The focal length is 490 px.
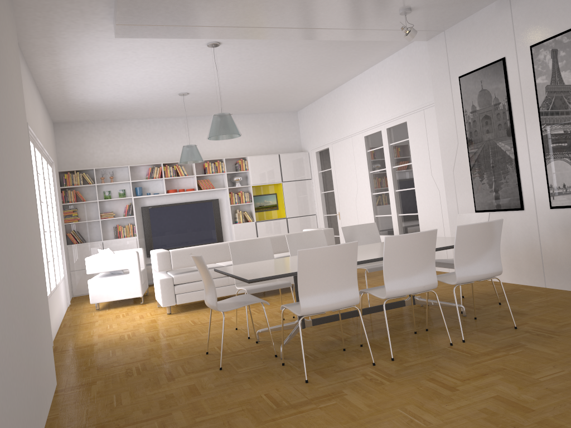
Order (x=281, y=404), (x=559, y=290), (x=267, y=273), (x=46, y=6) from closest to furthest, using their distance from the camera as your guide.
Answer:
(x=281, y=404)
(x=267, y=273)
(x=46, y=6)
(x=559, y=290)

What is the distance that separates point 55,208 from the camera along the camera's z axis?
8.37 metres

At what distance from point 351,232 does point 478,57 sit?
2681 mm

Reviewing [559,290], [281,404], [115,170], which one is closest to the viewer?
[281,404]

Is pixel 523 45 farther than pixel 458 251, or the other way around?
pixel 523 45

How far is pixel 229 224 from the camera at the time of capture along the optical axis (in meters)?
11.0

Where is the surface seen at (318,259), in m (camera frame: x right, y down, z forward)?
(0.23, 0.39, 3.46)

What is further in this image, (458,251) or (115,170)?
(115,170)

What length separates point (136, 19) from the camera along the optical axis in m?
5.06

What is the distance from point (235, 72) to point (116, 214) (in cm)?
425

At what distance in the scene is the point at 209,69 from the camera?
7677 millimetres

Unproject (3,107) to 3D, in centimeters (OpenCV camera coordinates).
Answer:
(-173, -59, 303)

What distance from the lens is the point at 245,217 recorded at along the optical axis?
1111cm

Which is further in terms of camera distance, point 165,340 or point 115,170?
point 115,170

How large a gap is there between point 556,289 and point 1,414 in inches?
208

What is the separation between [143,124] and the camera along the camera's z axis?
1062 centimetres

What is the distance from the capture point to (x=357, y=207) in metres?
9.66

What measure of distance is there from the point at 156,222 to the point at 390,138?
17.0ft

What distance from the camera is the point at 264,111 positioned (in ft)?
37.4

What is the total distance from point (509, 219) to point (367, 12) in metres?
2.95

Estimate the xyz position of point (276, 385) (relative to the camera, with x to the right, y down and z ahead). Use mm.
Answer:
(-64, 1272, 3459)

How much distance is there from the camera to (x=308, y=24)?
5.77m

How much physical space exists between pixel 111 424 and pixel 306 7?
4306 mm
